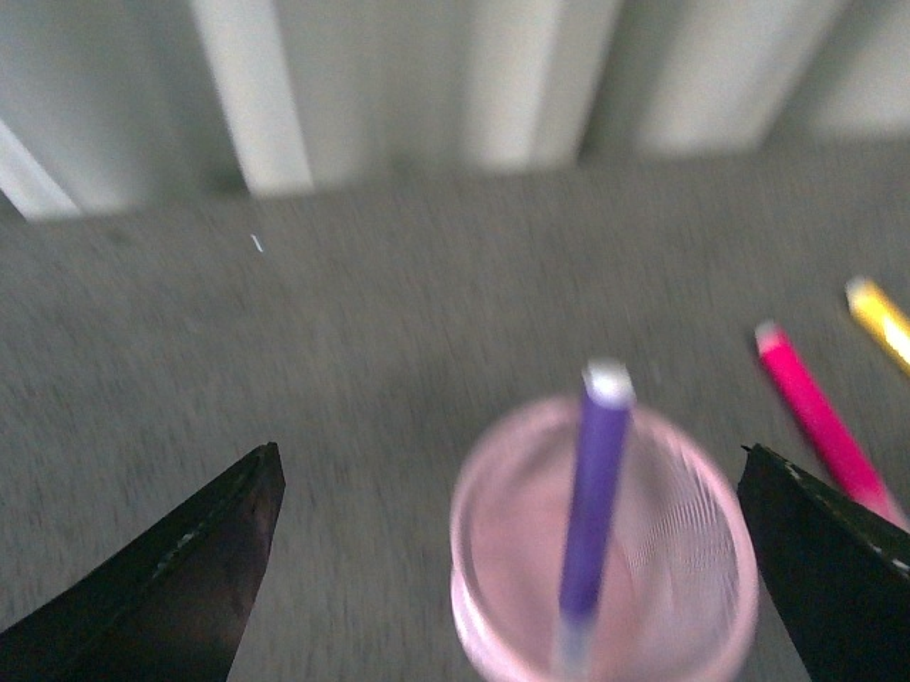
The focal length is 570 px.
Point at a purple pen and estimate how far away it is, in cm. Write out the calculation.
Location: (607, 398)
Edges: (569, 517), (610, 522)
Apparent size = sqrt((610 - 569)^2 + (522 - 517)^2) = 41 px
Physical size: about 1.2 cm
Distance = focal length * physical size / apparent size = 570 * 1.2 / 41 = 16.7 cm
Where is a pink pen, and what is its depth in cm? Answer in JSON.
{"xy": [839, 451], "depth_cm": 30.1}
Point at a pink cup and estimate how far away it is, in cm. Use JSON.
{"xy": [700, 610], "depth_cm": 16.4}
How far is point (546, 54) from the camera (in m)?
0.34
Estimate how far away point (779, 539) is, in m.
0.09
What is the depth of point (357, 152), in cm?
40.0
